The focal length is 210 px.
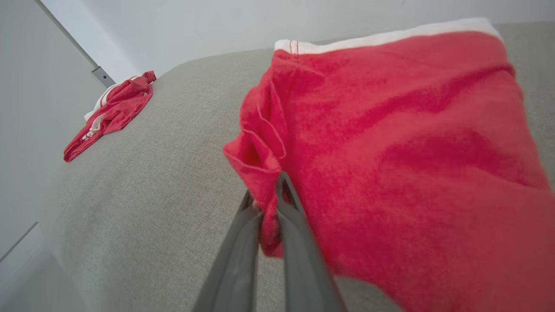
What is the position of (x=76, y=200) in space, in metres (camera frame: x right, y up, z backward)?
(-0.282, -0.065, -0.289)

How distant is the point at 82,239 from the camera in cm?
23.7

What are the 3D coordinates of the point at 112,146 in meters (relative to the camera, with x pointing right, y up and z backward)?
(-0.264, 0.013, -0.336)

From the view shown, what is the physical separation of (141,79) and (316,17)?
1.380 ft

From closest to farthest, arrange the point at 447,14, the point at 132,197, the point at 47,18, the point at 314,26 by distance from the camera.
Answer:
the point at 132,197, the point at 447,14, the point at 314,26, the point at 47,18

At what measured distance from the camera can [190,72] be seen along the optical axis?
1.505 feet

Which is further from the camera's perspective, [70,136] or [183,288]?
[70,136]

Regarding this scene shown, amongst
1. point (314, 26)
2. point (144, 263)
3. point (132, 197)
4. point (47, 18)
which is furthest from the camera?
point (47, 18)

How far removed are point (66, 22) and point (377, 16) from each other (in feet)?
3.716

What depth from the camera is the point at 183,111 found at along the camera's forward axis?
1.040 ft

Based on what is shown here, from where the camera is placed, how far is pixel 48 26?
74.9 centimetres

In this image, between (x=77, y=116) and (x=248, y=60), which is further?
(x=77, y=116)

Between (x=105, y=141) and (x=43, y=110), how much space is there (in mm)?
760

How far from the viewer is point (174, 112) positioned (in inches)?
12.92

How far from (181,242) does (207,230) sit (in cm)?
2.7

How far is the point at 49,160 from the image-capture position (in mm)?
832

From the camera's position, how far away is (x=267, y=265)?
0.140 m

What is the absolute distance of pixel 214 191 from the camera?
0.194 m

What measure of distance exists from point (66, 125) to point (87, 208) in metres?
0.891

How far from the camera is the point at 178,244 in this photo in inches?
6.99

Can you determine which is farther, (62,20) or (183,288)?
(62,20)

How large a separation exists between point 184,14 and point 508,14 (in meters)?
0.759

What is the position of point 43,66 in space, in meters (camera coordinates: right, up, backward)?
(-0.897, 0.337, -0.763)
